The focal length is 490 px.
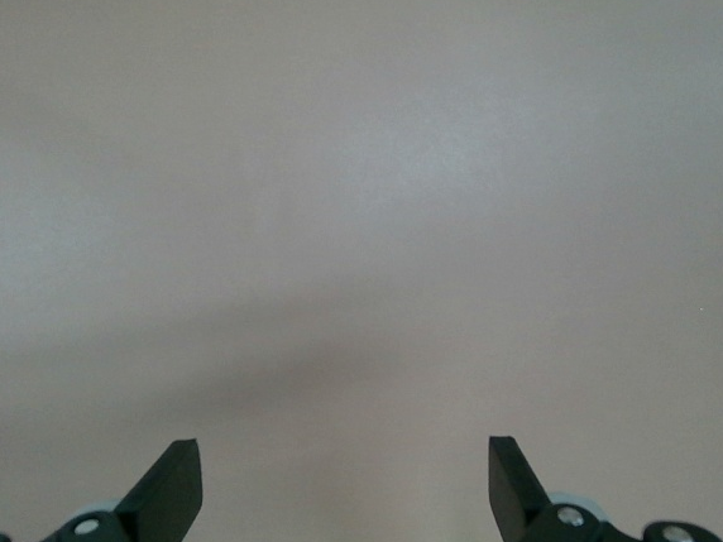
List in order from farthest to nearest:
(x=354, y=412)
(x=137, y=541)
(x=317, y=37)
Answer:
(x=354, y=412) → (x=317, y=37) → (x=137, y=541)

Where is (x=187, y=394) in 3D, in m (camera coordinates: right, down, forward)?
(-0.238, 0.170, 0.678)

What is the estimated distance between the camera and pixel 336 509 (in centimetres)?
69.5

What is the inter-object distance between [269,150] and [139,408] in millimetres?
396

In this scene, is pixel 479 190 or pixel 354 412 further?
pixel 354 412

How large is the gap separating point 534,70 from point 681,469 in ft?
1.942

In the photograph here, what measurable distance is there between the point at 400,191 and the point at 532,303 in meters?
0.234

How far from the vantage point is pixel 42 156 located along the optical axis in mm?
643

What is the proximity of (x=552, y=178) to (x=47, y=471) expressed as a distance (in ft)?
2.636

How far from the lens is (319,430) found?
680 millimetres

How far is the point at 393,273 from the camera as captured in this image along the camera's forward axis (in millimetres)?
651

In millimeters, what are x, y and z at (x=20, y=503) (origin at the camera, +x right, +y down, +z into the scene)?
(-482, 329, 704)

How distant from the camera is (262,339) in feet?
2.186

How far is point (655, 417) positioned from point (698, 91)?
1.448 ft

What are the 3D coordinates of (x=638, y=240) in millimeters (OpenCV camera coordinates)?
(369, -40, 636)

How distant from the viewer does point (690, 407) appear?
66.4 cm

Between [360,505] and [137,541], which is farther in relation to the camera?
[360,505]

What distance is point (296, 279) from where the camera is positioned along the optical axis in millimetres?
655

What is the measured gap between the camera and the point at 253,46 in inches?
24.34

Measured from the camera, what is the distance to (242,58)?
0.621m

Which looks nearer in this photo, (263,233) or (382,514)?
(263,233)

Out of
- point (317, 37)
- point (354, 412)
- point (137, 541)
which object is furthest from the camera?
point (354, 412)

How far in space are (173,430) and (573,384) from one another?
556 millimetres
